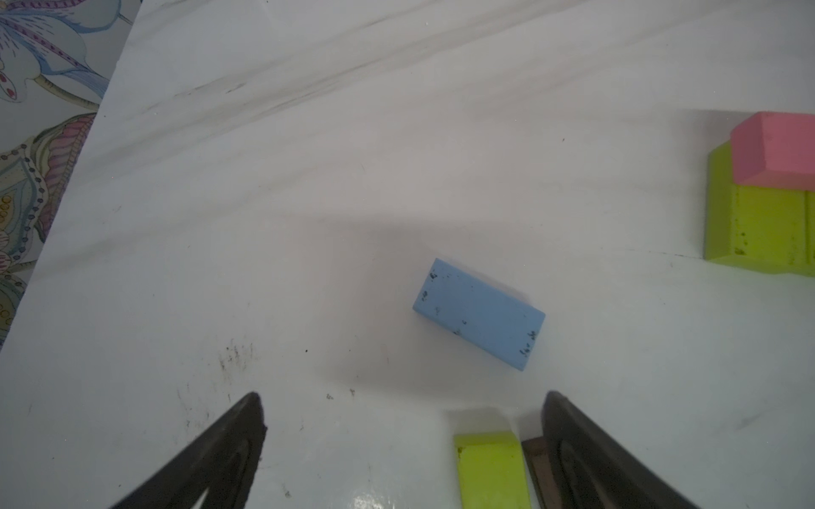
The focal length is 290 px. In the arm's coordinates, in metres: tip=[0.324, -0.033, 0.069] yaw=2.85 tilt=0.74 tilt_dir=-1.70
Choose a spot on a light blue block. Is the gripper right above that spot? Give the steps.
Light blue block: pixel (471, 308)
Going straight down, the gripper lands at: (417, 379)
Gap right in the picture: about 0.029 m
Gap up in the picture: about 0.035 m
Picture right, in the arm's axes = (cos(yaw), sin(yaw)) = (cos(2.85), sin(2.85)) = (-0.958, 0.287)
Picture up, in the arm's axes = (-sin(yaw), cos(yaw)) = (-0.287, -0.958)
Move = gap right * picture right + gap up * picture up = 0.029 * (-0.958, 0.287) + 0.035 * (-0.287, -0.958) = (-0.038, -0.025) m
New position = tip + move = (0.324, -0.033) + (-0.038, -0.025) = (0.286, -0.058) m
Length of the move = sqrt((-0.038)^2 + (-0.025)^2) = 0.045 m
Lined up (within 0.02 m)? 0.045 >= 0.02, so no
